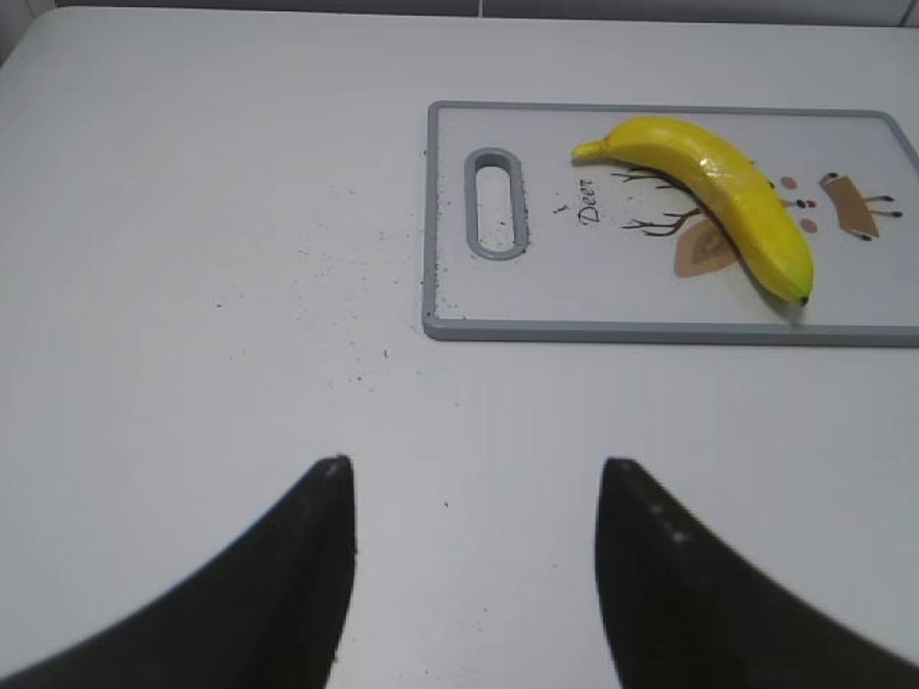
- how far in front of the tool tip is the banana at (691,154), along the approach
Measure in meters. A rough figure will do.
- Approximately 0.38 m.
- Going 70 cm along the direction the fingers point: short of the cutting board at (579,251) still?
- No.
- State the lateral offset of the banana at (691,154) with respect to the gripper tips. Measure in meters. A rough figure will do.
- Should be 0.15 m right.
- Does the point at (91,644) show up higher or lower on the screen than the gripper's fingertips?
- In the photo, the point at (91,644) appears lower than the gripper's fingertips.
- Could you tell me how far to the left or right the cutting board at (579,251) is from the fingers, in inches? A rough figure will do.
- 3 in right, more or less.
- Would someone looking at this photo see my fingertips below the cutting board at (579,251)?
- Yes.
